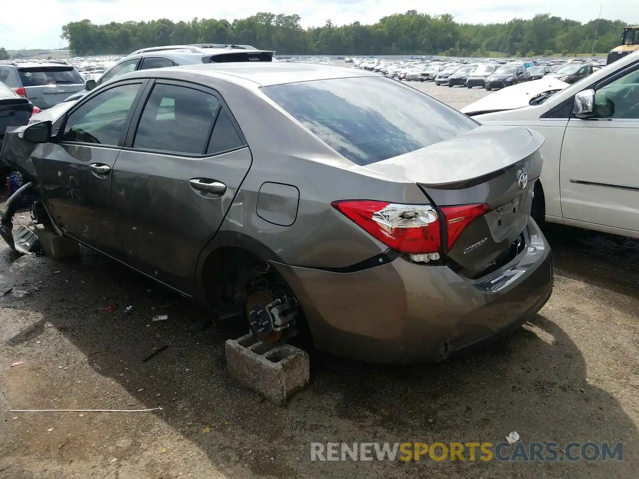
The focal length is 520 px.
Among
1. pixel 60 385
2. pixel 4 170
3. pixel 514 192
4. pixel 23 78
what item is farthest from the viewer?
pixel 23 78

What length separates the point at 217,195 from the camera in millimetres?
2758

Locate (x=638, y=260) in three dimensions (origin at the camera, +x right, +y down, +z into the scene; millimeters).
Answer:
(2763, 178, 4512)

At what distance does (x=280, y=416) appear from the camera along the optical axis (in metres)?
2.65

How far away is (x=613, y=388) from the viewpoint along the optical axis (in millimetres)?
2758

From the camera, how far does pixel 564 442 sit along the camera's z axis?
7.84 ft

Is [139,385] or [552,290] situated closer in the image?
[139,385]

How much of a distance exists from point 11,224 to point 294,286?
3.63m

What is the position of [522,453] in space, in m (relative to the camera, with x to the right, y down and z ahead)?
(0.92, 0.96, 2.34)

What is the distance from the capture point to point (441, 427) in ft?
8.29

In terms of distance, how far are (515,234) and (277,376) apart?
1.45 meters

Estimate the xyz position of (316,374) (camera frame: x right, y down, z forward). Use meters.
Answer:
(-0.01, 0.78, 3.00)

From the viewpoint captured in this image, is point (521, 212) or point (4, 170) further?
point (4, 170)

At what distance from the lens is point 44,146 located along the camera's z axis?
4203 mm

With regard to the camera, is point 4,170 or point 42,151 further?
point 4,170

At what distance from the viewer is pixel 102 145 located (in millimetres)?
3654

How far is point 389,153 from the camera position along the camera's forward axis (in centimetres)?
263

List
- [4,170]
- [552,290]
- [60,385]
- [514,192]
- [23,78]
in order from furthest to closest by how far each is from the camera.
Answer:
1. [23,78]
2. [4,170]
3. [552,290]
4. [60,385]
5. [514,192]

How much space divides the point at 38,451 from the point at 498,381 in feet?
7.77

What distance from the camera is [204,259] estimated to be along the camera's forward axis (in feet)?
9.70

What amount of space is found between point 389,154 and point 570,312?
193 cm

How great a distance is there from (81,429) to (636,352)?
313cm

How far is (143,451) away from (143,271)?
54.0 inches
